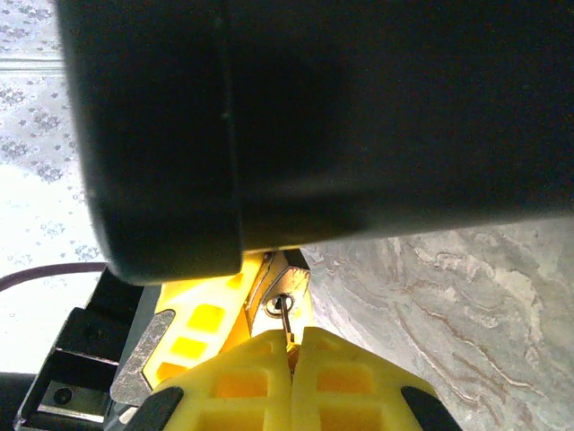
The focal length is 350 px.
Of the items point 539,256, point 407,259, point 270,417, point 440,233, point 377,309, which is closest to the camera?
point 270,417

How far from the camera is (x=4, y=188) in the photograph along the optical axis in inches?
28.54

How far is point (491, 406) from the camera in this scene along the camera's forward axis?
0.101 metres

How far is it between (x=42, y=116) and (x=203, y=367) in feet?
2.908

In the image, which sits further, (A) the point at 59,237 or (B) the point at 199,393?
(A) the point at 59,237

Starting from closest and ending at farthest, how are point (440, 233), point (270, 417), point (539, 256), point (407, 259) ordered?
point (270, 417) → point (539, 256) → point (440, 233) → point (407, 259)

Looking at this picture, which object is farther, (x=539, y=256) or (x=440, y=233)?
(x=440, y=233)

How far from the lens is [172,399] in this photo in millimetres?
60

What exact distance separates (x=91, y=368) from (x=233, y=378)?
0.100 meters

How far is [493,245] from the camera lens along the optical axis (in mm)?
95

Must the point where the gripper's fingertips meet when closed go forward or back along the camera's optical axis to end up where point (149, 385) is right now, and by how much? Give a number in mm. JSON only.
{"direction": "forward", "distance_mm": 23}

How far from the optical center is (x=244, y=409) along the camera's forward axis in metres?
0.059

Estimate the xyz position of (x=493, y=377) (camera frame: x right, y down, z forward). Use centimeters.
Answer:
(5.9, 4.6, 9.9)

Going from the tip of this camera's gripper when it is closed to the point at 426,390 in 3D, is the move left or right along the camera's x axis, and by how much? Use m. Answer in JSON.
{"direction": "right", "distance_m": 0.024}

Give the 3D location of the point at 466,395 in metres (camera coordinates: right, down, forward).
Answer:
(0.058, 0.058, 0.112)

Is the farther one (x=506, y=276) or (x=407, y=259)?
(x=407, y=259)

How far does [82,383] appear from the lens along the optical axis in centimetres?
13.5

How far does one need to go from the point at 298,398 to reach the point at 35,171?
87.7 centimetres

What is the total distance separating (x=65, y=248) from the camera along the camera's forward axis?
0.737 m

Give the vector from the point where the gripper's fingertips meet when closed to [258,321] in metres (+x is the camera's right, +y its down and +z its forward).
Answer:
(-0.011, -0.001, 0.022)

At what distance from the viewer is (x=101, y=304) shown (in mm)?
151

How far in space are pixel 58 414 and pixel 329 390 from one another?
4.52 inches

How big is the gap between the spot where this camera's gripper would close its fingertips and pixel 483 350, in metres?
0.057

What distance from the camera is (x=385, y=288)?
163 mm

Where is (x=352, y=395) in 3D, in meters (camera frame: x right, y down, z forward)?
(0.011, 0.031, 0.061)

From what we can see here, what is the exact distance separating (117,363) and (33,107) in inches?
32.57
